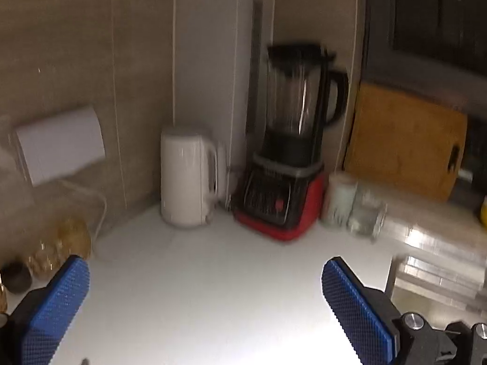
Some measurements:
End to end, the white kettle spans about 25.3 centimetres.
Measured from the camera, the white kettle is 68.1 centimetres away.
